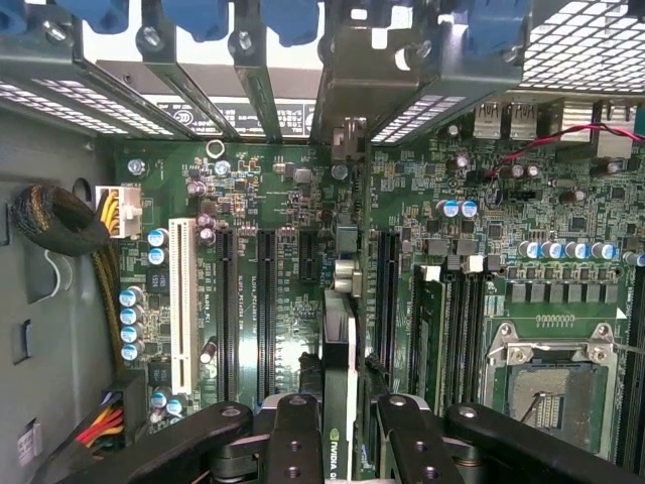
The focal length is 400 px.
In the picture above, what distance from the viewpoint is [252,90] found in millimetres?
113

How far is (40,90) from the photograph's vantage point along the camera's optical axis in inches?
4.32

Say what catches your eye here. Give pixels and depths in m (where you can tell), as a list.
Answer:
- motherboard (282, 201): 0.200 m
- gpu (340, 334)

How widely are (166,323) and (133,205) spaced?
62 mm

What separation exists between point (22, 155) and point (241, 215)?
9.0 cm

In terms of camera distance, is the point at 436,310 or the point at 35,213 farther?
the point at 436,310

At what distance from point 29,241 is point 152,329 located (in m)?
0.075

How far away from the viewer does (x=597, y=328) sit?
21.6cm

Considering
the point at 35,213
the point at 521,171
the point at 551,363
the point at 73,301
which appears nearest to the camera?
the point at 35,213

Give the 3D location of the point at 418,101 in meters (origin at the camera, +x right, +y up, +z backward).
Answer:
(0.028, 0.041, -0.113)

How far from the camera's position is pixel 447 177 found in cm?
20.3

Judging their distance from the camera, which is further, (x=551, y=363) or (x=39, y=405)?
(x=551, y=363)

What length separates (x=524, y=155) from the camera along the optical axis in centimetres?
20.2

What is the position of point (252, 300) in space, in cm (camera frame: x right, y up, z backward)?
(-3.5, -2.8, -20.3)

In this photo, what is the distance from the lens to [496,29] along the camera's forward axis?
3.20 inches

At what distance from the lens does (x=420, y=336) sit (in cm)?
20.7

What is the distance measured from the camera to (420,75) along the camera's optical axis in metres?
0.095

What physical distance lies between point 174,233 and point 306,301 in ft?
0.240
